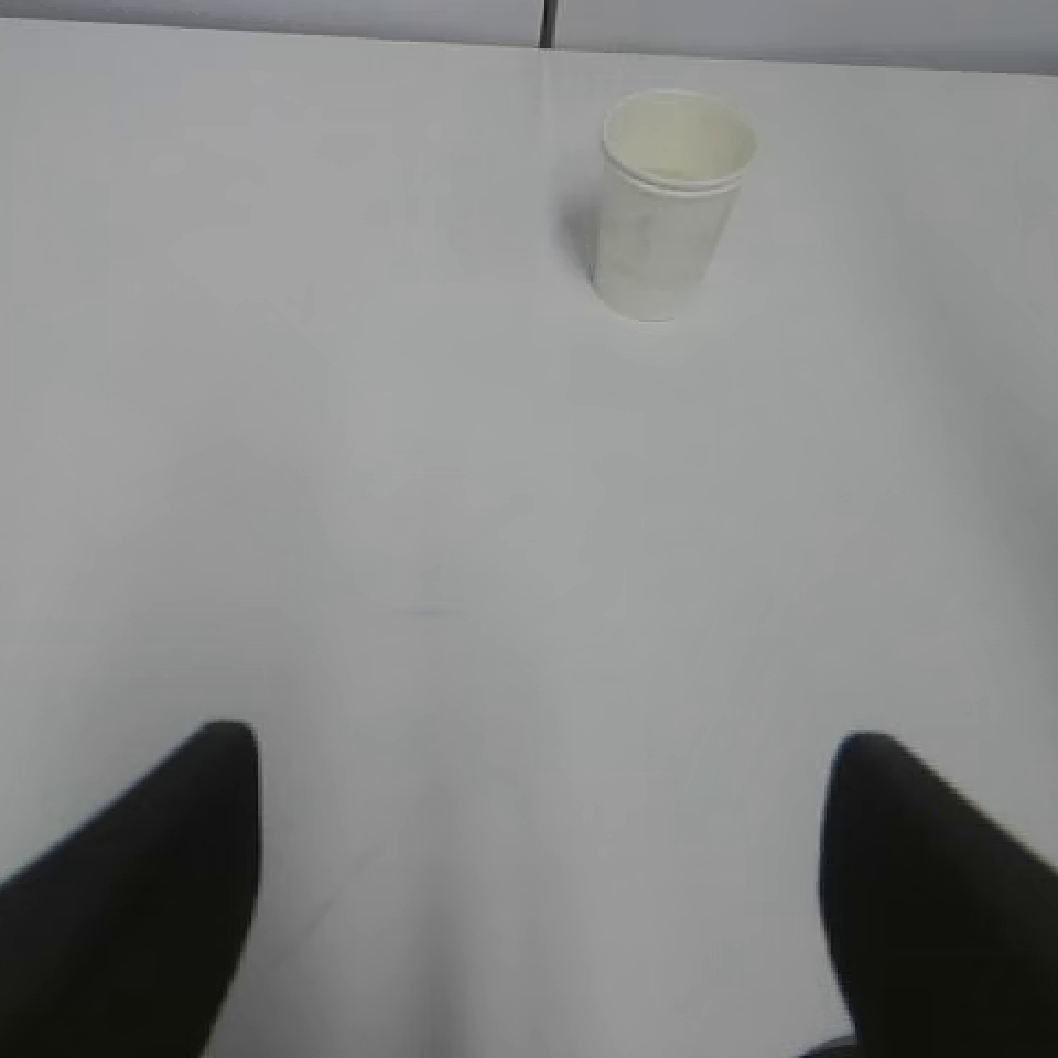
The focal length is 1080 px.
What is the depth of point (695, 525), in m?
0.44
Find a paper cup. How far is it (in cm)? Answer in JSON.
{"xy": [677, 153], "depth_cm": 51.1}
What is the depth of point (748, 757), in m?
0.37
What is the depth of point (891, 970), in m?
0.10
